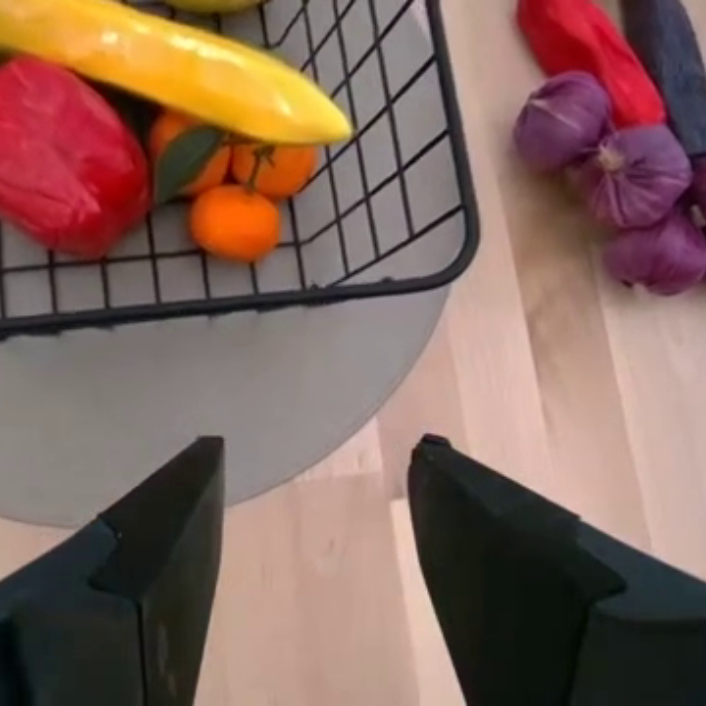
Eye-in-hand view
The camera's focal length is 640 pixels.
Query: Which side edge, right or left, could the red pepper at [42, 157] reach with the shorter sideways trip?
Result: left
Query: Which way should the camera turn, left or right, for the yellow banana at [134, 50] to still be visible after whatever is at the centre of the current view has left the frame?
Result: left
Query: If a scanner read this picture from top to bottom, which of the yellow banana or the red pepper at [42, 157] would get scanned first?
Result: the yellow banana
